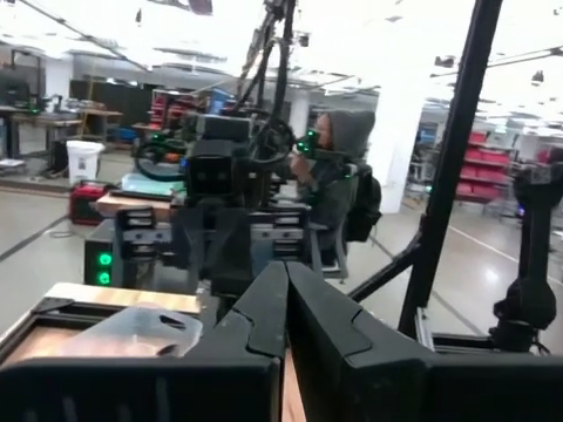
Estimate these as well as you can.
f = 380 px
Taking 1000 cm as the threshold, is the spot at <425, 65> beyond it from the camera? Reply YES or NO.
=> NO
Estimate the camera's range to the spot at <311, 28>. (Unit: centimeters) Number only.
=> 495.2
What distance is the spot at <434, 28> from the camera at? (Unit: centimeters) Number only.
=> 491.8
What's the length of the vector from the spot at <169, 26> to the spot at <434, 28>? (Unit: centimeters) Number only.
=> 337.1
